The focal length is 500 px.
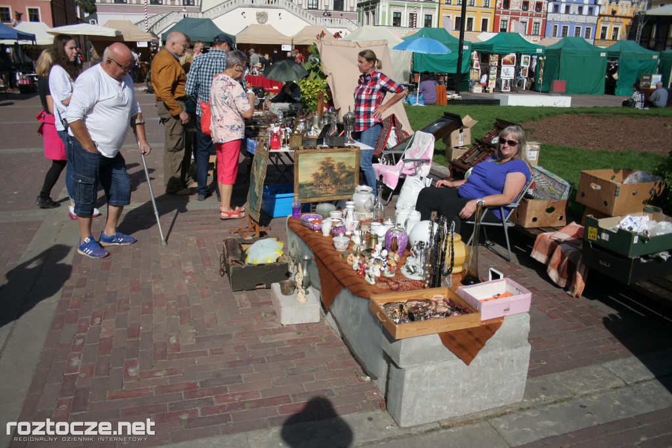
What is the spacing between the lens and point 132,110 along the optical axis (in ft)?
17.4

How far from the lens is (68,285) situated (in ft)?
15.3

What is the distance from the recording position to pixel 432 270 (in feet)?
11.4

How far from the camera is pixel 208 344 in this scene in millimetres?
3816

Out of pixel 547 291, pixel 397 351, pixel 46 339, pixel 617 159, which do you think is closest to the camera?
pixel 397 351

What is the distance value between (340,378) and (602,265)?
2.48m

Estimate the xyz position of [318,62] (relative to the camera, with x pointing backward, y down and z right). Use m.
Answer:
(-10.08, -3.25, -0.35)

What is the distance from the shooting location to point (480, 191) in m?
5.20

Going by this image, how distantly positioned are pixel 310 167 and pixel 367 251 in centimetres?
169

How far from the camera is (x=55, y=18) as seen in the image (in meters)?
53.1

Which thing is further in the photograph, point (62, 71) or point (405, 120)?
point (405, 120)

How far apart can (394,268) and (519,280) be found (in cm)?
196

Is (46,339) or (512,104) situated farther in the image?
(512,104)

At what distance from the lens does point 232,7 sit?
4706 cm

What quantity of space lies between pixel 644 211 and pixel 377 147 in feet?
13.5

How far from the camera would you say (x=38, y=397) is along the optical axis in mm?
3174

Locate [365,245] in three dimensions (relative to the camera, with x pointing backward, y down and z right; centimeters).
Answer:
(-412, 17, 24)

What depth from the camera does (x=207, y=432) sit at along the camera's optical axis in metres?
2.91

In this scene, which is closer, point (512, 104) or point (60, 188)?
point (60, 188)

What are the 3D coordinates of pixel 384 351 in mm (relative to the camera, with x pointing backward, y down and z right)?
(-3061, 774, 298)

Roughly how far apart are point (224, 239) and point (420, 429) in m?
3.22

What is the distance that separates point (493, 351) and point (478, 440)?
0.52m

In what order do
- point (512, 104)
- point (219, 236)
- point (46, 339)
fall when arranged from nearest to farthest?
point (46, 339) → point (219, 236) → point (512, 104)
